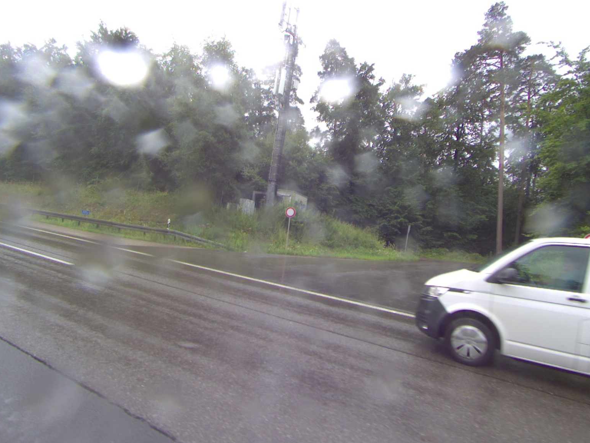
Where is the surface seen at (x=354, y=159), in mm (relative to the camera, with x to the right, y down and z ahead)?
(7580, -7521, 48192)

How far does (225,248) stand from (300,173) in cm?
1980

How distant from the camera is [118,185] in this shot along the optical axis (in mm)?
30541

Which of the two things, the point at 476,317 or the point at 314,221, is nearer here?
the point at 476,317

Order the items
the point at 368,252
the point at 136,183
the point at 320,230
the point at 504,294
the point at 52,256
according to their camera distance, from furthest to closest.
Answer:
the point at 136,183, the point at 368,252, the point at 320,230, the point at 52,256, the point at 504,294

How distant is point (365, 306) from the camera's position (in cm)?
896

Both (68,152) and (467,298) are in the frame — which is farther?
(68,152)

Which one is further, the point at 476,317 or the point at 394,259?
the point at 394,259

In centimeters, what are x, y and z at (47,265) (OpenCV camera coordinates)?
(-559, 95, 848)

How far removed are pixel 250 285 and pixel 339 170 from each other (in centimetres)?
4082

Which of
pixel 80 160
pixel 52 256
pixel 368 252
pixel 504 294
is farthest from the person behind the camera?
pixel 80 160

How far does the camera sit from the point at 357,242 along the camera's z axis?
29318 millimetres

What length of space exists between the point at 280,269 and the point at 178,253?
604cm

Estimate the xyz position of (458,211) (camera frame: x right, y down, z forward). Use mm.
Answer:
(20739, -1187, 48356)

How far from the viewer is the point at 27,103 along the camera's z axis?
1643 inches

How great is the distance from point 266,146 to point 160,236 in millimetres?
22899

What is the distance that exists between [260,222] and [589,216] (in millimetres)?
18389

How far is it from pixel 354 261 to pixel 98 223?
52.7ft

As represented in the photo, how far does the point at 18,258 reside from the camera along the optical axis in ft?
29.6

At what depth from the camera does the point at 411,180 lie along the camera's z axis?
47.9 metres

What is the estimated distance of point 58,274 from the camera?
7.83m

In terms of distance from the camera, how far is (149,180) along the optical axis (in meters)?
27.5

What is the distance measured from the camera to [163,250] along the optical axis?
20926 mm
